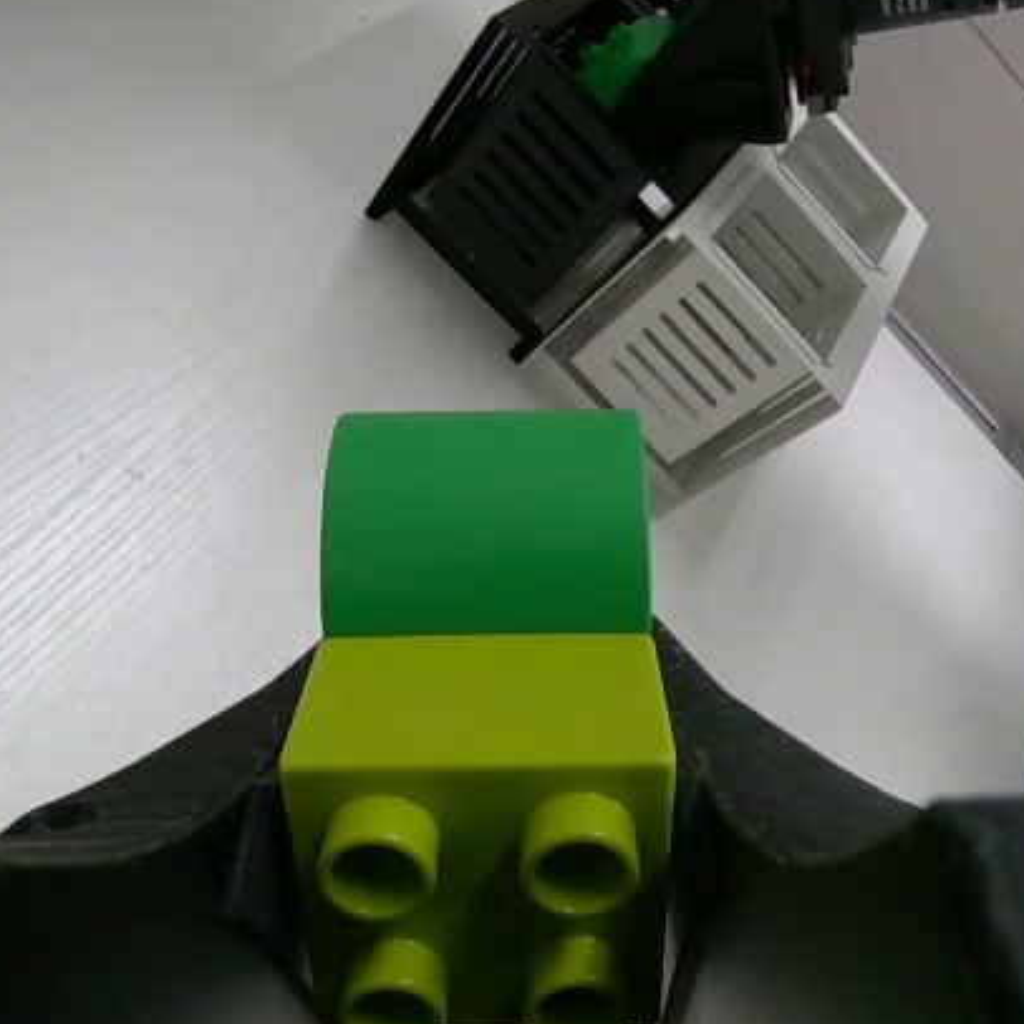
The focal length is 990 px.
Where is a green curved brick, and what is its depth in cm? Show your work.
Location: (470, 523)
Endpoints: (323, 526), (645, 522)
Apparent size = sqrt((645 - 323)**2 + (526 - 522)**2) = 322 px
True size ~ 3.0 cm
Distance from the camera = focal length * true size / apparent size = 990 * 3.0 / 322 = 9.2 cm
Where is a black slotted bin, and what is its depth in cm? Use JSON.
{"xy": [515, 180], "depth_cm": 45.1}
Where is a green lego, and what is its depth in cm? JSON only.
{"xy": [480, 780], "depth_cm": 7.6}
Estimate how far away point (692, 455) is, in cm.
50.3
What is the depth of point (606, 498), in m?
0.094
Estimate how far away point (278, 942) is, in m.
0.086
